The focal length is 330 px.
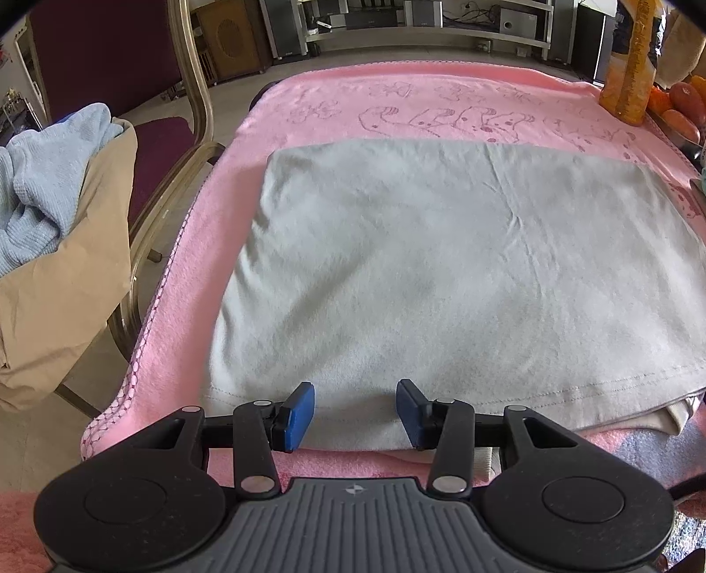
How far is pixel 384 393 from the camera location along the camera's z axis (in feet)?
0.48

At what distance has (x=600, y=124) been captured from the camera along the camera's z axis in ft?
1.03

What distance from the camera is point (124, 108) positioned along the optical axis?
0.35 m

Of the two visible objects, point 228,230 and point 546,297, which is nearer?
point 546,297

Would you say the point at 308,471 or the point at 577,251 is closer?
the point at 308,471

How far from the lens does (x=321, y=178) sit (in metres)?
0.23

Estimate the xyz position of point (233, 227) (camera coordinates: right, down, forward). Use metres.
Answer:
(-0.097, -0.067, 0.234)

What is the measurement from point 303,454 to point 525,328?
0.12m

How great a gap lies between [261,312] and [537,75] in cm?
55.9

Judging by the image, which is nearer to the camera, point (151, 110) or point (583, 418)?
point (583, 418)

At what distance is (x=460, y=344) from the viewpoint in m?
0.15

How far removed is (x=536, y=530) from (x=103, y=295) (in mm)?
265

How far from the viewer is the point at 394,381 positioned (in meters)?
0.15

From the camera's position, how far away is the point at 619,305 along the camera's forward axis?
0.15m

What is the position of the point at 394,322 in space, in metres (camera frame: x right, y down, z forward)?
(0.017, 0.004, 0.163)

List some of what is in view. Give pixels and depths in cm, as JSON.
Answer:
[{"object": "pink patterned blanket", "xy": [397, 102], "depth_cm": 34.1}]

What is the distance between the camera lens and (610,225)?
0.633ft

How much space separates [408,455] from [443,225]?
135 millimetres
